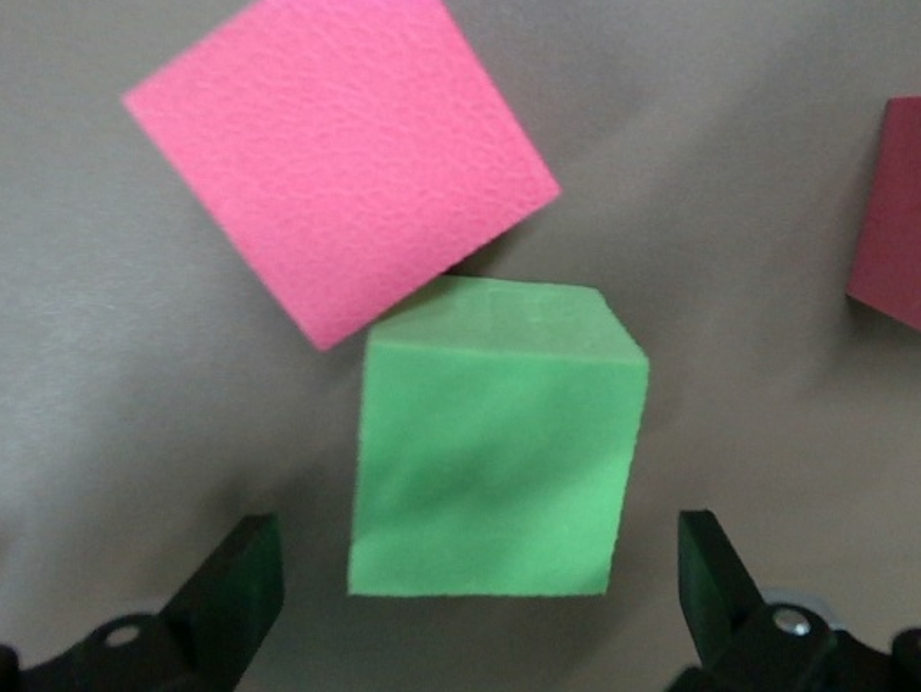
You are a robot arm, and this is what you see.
<question>Cropping in from just one edge, from which edge, top or bottom, would the pink block near (337, 123) survive longer than the green block near (505, 393)?</question>
<answer>bottom</answer>
<question>If the gripper ignored the item closer to the image's bottom edge, which of the pink block near (337, 123) or the green block near (505, 393) would it pick?</question>
<answer>the pink block</answer>
<question>Seen from the camera, does reaching the pink block near (337, 123) from its right put the hand between the green block near (505, 393) and the pink block near (337, 123)?</question>
<answer>yes</answer>
